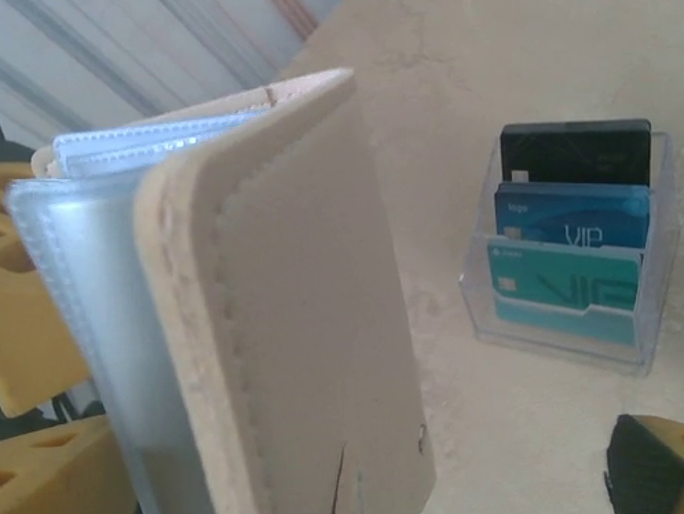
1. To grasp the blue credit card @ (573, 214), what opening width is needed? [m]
approximately 0.035 m
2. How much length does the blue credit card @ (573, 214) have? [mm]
approximately 87 mm
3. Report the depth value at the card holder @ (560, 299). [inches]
approximately 12.3 in
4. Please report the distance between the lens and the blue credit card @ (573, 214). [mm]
approximately 307 mm
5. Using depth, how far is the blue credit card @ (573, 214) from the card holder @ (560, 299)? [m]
approximately 0.049 m
